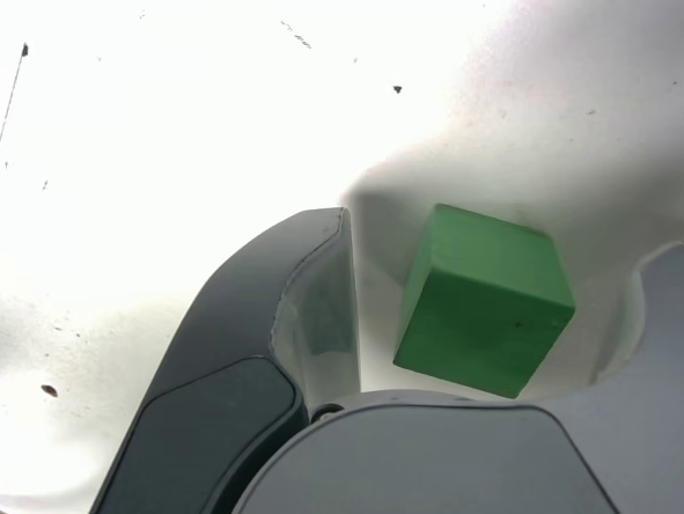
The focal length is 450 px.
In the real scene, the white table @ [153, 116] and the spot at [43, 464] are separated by 30.3 centimetres, point to point.
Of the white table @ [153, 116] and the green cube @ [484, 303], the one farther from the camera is the white table.
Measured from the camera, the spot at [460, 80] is 13.0 centimetres away.
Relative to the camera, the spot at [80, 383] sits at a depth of 25.9 centimetres.
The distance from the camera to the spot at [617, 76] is 12.1 centimetres.
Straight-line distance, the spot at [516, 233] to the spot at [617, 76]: 5.1 centimetres.
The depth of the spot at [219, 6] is 13.2 centimetres.
